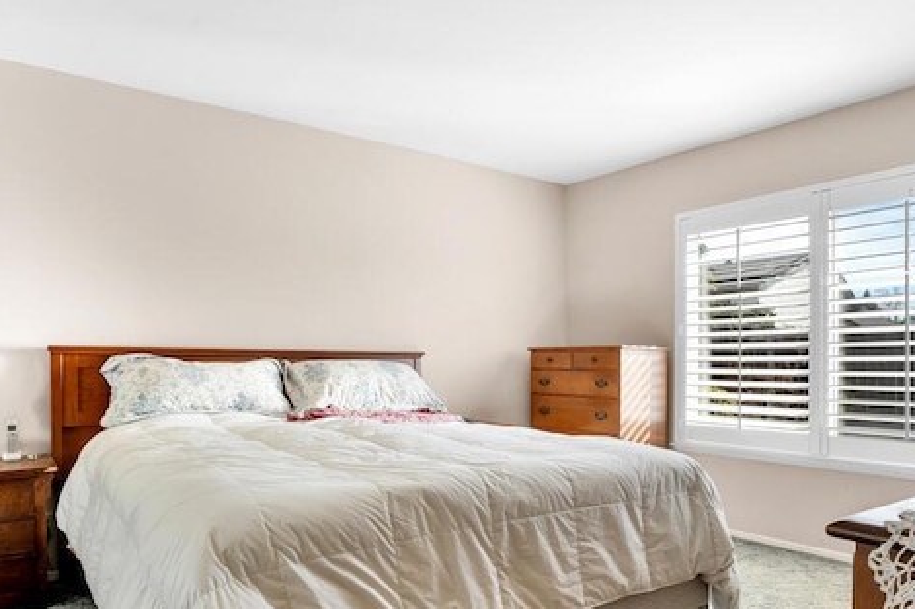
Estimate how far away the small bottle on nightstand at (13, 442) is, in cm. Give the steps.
Opposite edges: (15, 419), (10, 460)
True span ≈ 18.7 cm
Span in pixels = √((15 − 10)² + (460 − 419)²) = 41 px
Focal length ≈ 650 px
Distance = focal length × true span ÷ span in pixels = 650 × 18.7 ÷ 41 = 296.5 cm
